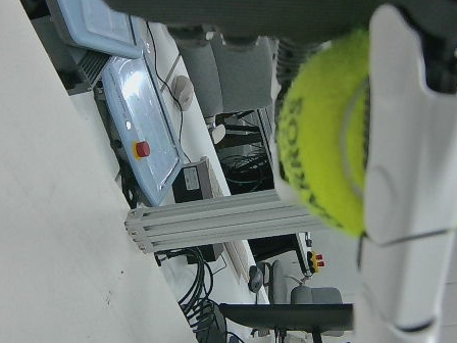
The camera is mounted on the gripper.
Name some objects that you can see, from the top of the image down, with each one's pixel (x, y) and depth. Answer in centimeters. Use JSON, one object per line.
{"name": "red emergency stop button", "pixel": [142, 148], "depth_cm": 85.3}
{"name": "black power supply box", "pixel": [193, 182], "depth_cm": 108.5}

